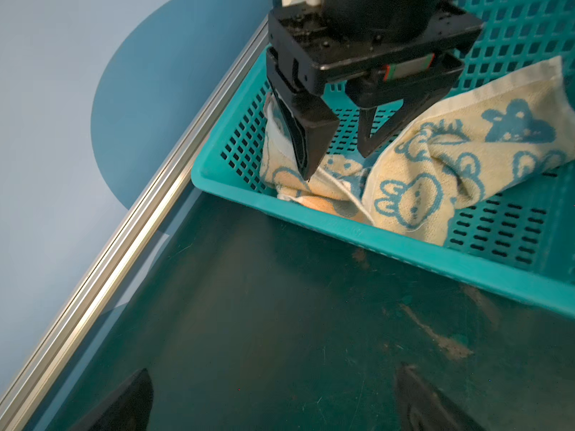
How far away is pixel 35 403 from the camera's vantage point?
0.27 meters

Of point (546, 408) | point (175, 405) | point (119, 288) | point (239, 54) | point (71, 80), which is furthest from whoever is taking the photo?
point (239, 54)

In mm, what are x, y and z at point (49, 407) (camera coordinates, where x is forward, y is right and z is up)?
(296, -323, -243)

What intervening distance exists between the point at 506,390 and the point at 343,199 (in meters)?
0.18

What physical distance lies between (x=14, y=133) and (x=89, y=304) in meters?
0.20

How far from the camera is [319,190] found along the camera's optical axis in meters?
0.25

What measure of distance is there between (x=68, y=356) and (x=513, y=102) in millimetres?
564

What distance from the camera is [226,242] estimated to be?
1.059 ft

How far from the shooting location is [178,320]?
0.975 feet

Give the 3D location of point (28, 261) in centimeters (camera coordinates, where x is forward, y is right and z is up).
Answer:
(24.9, -29.1, -4.8)

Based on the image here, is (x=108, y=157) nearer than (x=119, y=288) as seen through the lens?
Yes

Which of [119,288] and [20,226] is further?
[119,288]

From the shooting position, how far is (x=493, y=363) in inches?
7.34

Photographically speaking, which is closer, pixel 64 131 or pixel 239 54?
pixel 64 131

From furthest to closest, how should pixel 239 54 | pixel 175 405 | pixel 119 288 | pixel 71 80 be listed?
pixel 239 54 → pixel 119 288 → pixel 175 405 → pixel 71 80

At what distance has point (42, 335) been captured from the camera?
0.28m

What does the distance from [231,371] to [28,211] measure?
26.7 centimetres

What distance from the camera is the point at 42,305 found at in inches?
10.70

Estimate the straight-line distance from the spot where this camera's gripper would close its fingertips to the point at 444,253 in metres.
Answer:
0.12

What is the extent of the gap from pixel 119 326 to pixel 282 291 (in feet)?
0.84

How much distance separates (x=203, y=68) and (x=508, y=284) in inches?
14.93

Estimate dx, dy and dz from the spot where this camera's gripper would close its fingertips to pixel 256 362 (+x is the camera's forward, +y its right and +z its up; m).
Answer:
(0.151, -0.025, -0.089)

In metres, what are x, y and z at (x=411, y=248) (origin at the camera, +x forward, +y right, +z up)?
(0.158, 0.077, -0.020)

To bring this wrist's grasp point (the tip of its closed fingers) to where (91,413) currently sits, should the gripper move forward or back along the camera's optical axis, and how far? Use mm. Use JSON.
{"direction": "back", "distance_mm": 28}

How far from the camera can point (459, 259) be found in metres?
0.15

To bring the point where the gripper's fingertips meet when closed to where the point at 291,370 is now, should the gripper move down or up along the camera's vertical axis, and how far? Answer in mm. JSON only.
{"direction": "down", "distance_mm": 86}

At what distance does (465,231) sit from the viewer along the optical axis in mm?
230
